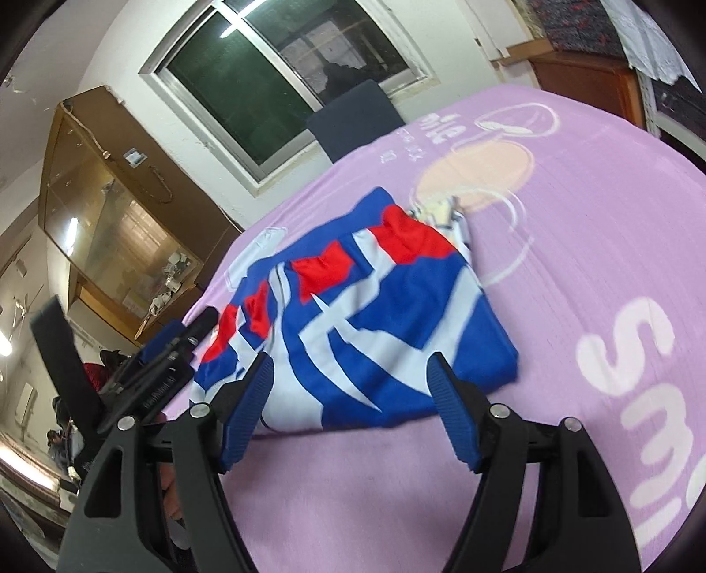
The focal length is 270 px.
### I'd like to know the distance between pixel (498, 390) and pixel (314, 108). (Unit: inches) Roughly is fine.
Roughly 56 inches in a straight line.

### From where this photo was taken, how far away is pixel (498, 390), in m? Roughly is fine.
About 0.13 meters.

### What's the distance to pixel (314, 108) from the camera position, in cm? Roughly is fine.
It's 114 centimeters away.

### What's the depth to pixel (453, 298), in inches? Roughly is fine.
Somewhere near 6 inches.

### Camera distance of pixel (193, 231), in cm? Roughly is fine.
Its depth is about 123 centimeters.

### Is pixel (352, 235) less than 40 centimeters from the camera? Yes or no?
Yes

